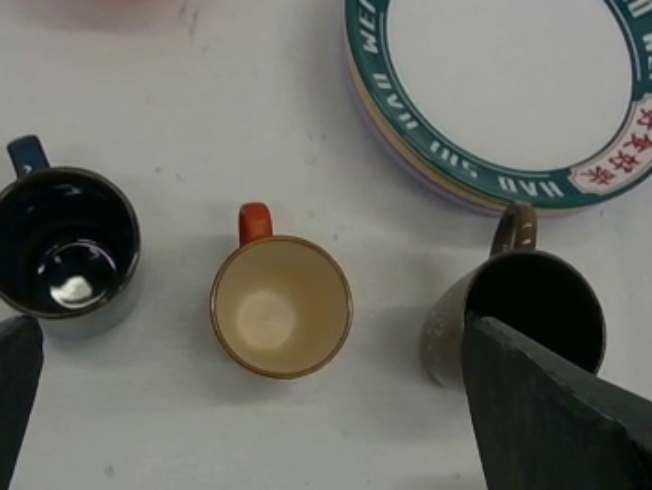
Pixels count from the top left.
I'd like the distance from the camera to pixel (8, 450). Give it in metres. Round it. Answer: Maybe 0.13m.
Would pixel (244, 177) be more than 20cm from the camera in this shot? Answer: yes
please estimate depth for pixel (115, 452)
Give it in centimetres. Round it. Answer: It's about 34cm away.
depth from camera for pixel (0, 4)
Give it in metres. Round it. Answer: That's 0.38m.
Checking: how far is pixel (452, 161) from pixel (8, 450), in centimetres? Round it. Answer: roughly 27cm
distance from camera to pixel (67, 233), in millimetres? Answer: Around 340mm.
